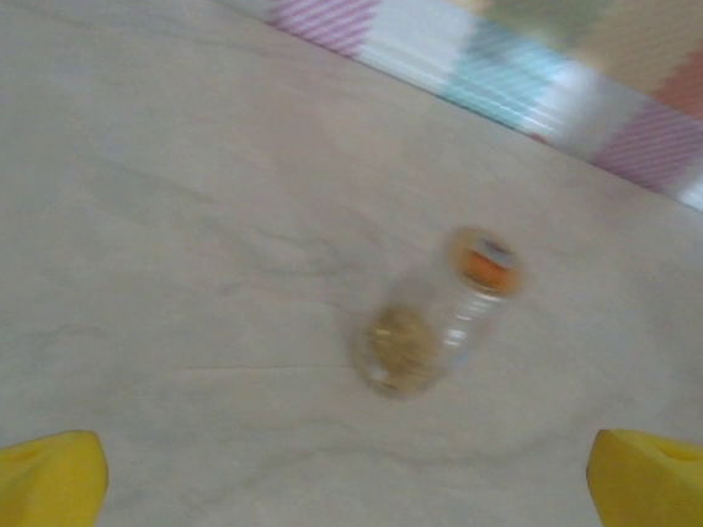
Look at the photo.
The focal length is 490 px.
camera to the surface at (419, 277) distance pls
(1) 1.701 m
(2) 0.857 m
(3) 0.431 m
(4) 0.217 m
4
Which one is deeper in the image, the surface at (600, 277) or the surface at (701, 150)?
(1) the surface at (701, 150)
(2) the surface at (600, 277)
1
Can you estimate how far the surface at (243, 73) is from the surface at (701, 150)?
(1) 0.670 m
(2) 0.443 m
2
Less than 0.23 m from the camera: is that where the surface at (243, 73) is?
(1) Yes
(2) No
2
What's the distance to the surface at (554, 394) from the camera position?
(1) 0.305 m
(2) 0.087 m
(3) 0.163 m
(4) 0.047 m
1
